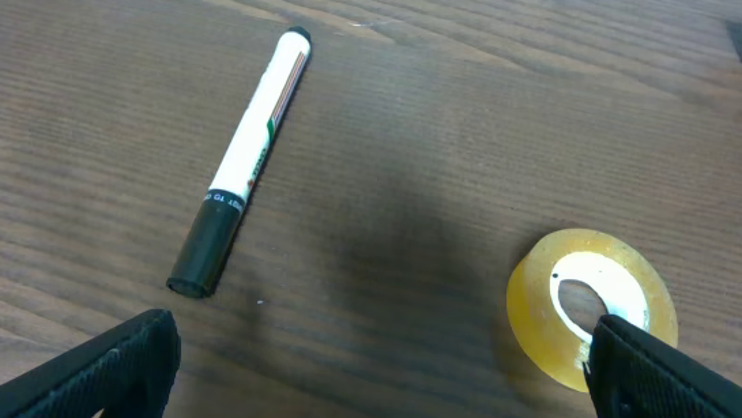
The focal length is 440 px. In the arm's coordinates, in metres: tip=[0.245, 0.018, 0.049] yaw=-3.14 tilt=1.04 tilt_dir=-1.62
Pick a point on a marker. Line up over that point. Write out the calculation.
Marker: at (203, 255)
Spot straight below the gripper: (357, 385)
Gap right in the image ~ -0.058 m
Gap up in the image ~ 0.040 m
Image right, in the arm's axes = (cos(yaw), sin(yaw)) = (cos(-3.14), sin(-3.14)) = (-1.000, -0.002)
Image up, in the arm's axes = (-sin(yaw), cos(yaw)) = (0.002, -1.000)
Move = gap right * image right + gap up * image up = -0.058 * (-1.000, -0.002) + 0.040 * (0.002, -1.000) = (0.058, -0.040) m
Target = tip + move = (0.245, 0.018) + (0.058, -0.040) = (0.303, -0.022) m
Length of the move = sqrt(0.058**2 + (-0.040)**2) = 0.070 m
Lined up before moving (within 0.02 m)? 0.070 >= 0.02, so no
